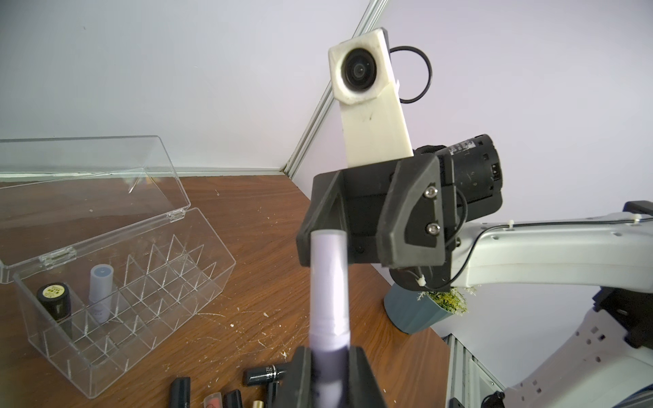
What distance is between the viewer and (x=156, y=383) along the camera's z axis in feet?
0.84

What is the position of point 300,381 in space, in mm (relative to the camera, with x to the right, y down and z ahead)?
(-8, 46, 71)

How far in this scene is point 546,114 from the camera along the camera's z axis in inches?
18.47

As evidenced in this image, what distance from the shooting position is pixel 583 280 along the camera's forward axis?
22.5 centimetres

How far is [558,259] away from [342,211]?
22.9cm

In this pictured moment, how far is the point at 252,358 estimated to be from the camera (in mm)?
327

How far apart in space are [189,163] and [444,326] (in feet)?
2.56

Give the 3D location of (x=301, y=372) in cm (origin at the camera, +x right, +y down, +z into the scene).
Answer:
(-0.8, 4.6, 7.5)

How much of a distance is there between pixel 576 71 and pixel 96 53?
32.09 inches

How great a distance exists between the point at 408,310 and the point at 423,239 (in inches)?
16.69

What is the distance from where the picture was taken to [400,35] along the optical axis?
1.893 feet

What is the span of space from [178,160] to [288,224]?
11.36 inches

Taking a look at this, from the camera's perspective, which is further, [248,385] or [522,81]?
[522,81]

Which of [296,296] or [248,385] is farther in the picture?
[296,296]

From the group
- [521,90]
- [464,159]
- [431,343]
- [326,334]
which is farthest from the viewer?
[431,343]

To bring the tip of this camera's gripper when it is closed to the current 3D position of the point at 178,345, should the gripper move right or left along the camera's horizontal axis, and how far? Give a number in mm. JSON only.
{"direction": "left", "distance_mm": 189}

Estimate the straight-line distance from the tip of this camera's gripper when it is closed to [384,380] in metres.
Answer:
0.41

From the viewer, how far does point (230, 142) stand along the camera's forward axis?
1.949 feet

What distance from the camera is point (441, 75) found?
54.8cm

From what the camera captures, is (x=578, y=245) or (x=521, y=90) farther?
(x=521, y=90)

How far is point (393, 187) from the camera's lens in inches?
4.56

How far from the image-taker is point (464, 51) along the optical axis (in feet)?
1.70

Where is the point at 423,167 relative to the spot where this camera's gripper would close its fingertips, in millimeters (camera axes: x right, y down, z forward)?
(52, -77, 28)

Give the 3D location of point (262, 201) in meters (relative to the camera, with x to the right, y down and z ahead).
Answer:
(-0.170, -0.049, 0.603)

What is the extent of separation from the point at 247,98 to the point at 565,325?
2.841 feet

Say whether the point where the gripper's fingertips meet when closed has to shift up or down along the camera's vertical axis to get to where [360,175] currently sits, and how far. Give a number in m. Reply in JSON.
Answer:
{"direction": "up", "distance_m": 0.080}

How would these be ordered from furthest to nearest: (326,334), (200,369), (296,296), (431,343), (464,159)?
1. (431,343)
2. (296,296)
3. (200,369)
4. (464,159)
5. (326,334)
